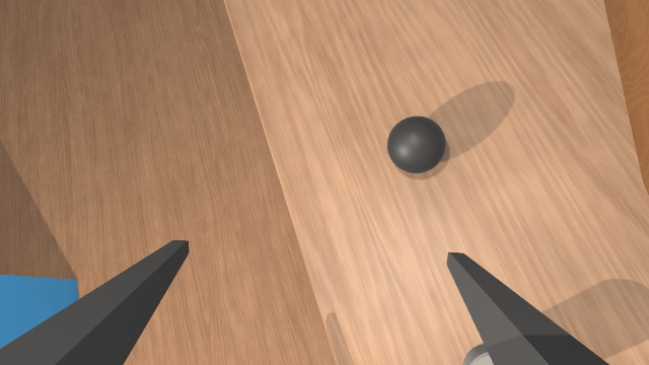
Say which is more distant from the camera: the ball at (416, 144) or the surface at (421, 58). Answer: surface at (421, 58)
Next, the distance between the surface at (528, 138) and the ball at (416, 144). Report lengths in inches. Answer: 3.3
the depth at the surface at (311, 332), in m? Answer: 1.189
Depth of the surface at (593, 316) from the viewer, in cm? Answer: 22.3
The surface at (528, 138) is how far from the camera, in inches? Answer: 10.4
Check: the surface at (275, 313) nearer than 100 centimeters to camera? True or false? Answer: False
